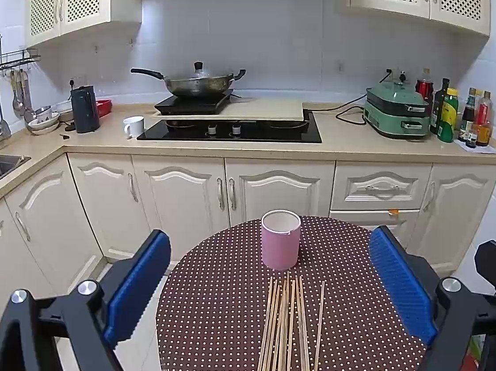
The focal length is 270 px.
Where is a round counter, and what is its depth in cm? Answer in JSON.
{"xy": [225, 325], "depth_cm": 42.0}
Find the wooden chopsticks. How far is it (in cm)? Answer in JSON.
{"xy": [289, 334], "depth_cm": 40.3}
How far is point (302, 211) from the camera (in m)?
1.13
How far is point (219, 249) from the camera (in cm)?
61.0
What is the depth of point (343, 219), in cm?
113.8
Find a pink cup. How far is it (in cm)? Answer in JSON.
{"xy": [280, 246], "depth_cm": 53.8}
